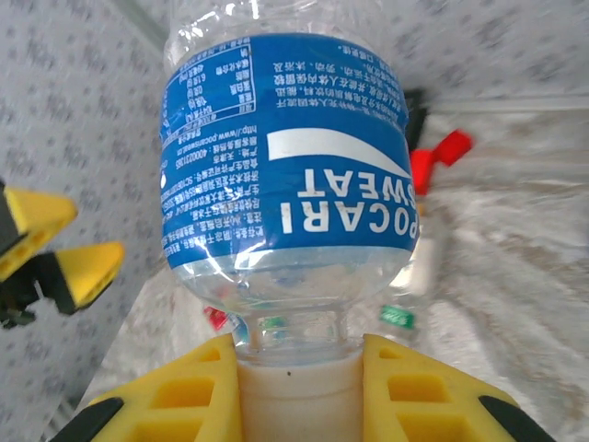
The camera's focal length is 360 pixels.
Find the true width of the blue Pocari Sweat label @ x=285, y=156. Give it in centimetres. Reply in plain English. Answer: The blue Pocari Sweat label @ x=285, y=156 measures 5.6cm across.
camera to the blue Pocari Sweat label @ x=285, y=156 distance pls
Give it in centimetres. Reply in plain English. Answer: The scene depth at the blue Pocari Sweat label @ x=285, y=156 is 6.8cm.
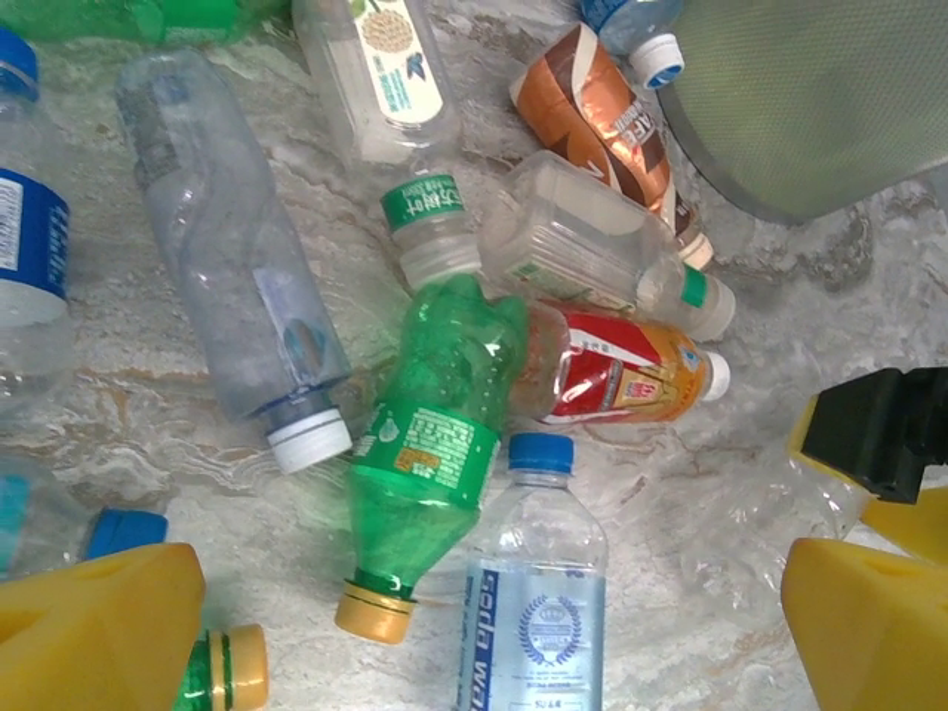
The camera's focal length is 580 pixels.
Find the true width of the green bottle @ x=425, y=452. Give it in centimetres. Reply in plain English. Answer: The green bottle @ x=425, y=452 measures 5.5cm across.
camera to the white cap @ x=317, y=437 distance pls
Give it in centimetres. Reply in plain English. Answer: The scene depth at the white cap @ x=317, y=437 is 23.7cm.
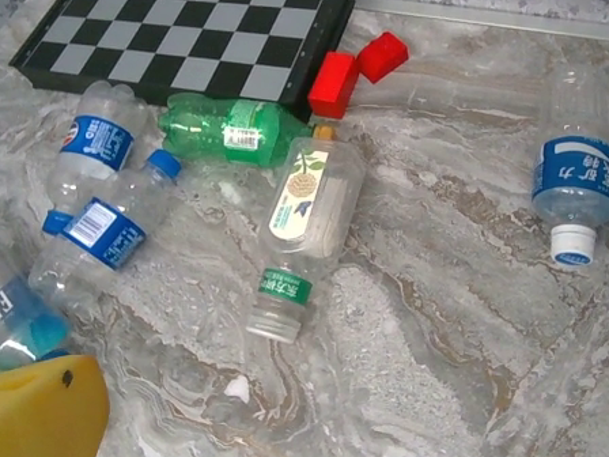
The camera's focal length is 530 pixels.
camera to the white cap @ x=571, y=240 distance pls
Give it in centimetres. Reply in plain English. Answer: The scene depth at the white cap @ x=571, y=240 is 38.2cm.
